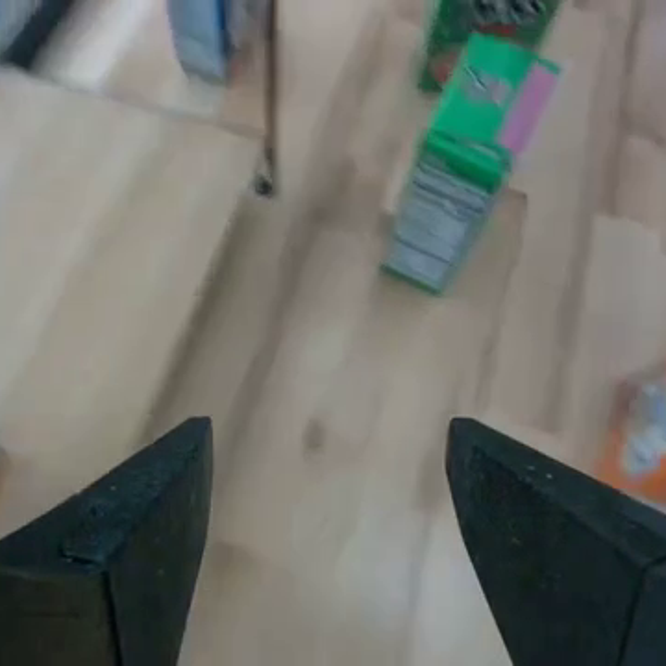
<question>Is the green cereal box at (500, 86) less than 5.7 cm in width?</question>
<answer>yes</answer>
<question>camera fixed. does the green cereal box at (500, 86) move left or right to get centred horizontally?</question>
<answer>left</answer>
